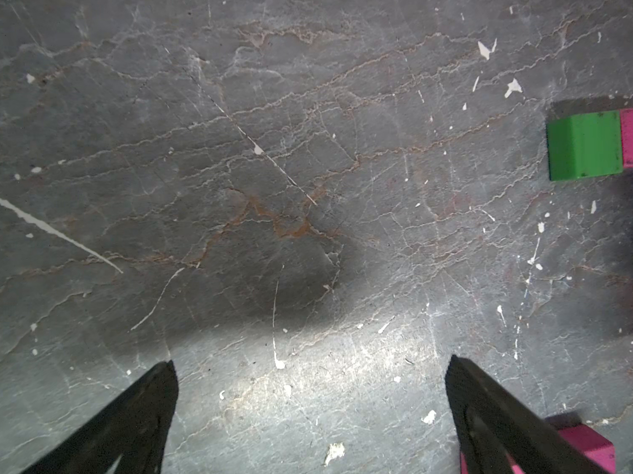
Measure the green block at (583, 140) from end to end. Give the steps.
Real size ≈ 3.0 cm
Edges: (581, 114), (587, 176)
Size in the image = √((587 − 581)² + (176 − 114)²) = 62 px
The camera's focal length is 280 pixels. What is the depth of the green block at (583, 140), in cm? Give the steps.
Distance = focal length × real size / size in the image = 280 × 3.0 / 62 = 13.5 cm
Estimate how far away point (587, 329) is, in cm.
16.3
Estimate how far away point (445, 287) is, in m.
0.15
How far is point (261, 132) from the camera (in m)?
0.13
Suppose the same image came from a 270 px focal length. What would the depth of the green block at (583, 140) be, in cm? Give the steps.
Distance = focal length × real size / size in the image = 270 × 3.0 / 62 = 13.1 cm
